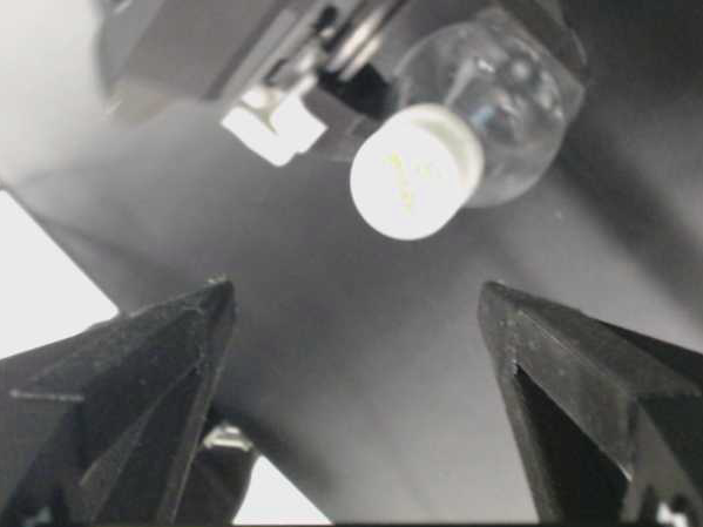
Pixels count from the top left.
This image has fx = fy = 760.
distance from camera to the surface at <475, 112>?
1. 930 mm
2. 254 mm
3. 486 mm
Answer: 2.
i need the depth for the surface at <386, 130>
1. 207 mm
2. 594 mm
3. 294 mm
4. 418 mm
Answer: 1.
Seen from the camera, which is farther off, the surface at <414, 86> or the surface at <695, 386>?
1. the surface at <695, 386>
2. the surface at <414, 86>
Answer: 2.
The surface at <607, 140> — depth?
1. 198 mm
2. 1288 mm
3. 690 mm
4. 370 mm
Answer: 4.
hey which is further back, the surface at <667, 502> or the surface at <178, 161>
1. the surface at <178, 161>
2. the surface at <667, 502>
Answer: 1.
What's the as-the-crow-flies distance from the surface at <695, 386> to the surface at <386, 130>?
1. 131 mm
2. 238 mm
3. 432 mm
Answer: 1.
